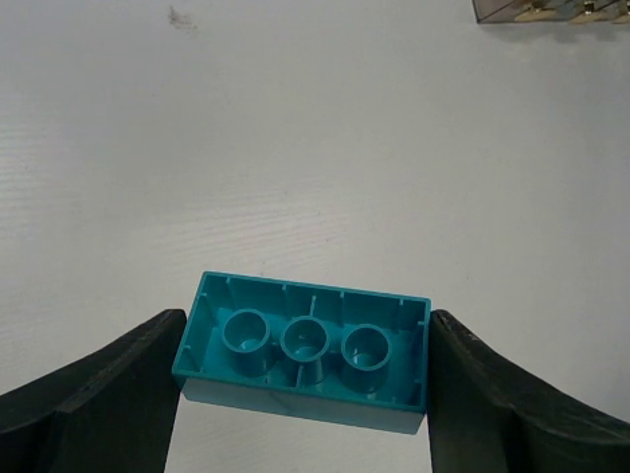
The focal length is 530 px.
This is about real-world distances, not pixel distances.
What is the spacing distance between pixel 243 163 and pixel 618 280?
44.1cm

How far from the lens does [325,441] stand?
37.0 centimetres

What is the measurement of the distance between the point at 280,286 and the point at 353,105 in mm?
299

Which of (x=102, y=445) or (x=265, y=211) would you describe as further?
(x=265, y=211)

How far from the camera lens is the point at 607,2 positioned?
20.87 inches

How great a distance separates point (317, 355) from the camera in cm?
12.5

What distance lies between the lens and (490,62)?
49.8cm

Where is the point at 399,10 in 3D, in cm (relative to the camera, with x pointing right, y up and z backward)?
(7.1, 19.0, -44.9)

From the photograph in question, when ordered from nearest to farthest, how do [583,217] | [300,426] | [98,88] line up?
[98,88] → [300,426] → [583,217]

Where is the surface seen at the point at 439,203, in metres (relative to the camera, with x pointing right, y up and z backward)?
(0.106, 0.027, -0.448)

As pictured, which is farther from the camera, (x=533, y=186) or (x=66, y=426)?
(x=533, y=186)

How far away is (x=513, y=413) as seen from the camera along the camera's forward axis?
0.07 meters

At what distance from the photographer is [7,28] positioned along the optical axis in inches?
11.83

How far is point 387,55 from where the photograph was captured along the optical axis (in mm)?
437

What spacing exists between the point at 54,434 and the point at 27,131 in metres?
0.27

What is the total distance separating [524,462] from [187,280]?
289 millimetres

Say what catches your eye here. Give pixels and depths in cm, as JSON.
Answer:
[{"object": "teal brick", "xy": [304, 352], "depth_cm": 13.5}]

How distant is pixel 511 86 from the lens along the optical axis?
509mm
